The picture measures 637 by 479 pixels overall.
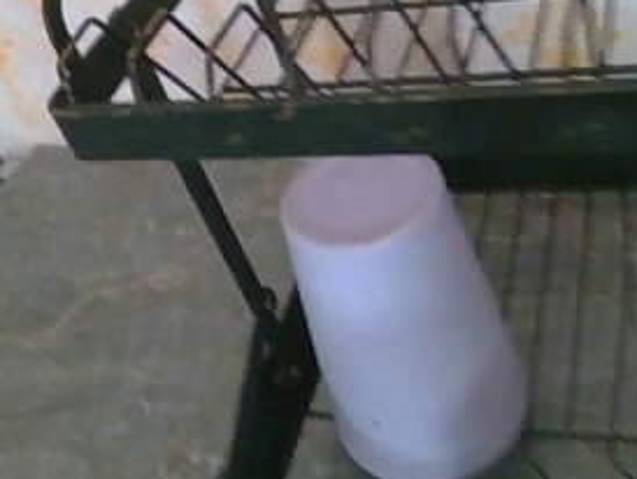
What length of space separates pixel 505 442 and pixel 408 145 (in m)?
0.212

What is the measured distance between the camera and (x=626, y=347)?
0.426 meters

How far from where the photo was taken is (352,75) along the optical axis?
1.769ft

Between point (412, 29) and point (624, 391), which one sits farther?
point (412, 29)

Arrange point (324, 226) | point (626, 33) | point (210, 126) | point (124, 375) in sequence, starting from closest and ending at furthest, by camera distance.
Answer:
point (210, 126) → point (324, 226) → point (626, 33) → point (124, 375)

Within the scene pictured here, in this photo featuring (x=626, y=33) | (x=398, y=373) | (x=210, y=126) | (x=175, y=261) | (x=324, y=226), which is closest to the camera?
(x=210, y=126)

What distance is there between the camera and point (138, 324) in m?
0.551

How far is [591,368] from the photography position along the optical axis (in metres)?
0.421

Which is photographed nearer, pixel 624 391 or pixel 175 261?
pixel 624 391

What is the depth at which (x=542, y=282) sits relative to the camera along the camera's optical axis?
0.467 metres

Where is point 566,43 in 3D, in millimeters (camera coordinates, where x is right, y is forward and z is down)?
(130, 465, -103)

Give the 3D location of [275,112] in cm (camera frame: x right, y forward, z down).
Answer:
(-1.1, 22.3, -3.2)

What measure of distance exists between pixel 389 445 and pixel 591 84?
22.3cm

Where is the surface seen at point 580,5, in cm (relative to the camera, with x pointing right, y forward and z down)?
(13.2, 44.6, -11.8)

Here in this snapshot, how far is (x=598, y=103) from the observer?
0.639ft

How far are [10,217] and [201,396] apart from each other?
0.836 feet

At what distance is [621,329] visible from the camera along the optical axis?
43.5 cm

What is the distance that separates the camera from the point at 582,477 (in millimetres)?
381

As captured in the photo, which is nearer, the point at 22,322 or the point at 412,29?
the point at 412,29

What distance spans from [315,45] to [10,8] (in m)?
0.237

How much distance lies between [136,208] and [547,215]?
0.283m

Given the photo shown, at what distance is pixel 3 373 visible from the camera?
0.555m

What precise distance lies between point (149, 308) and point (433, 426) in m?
0.235
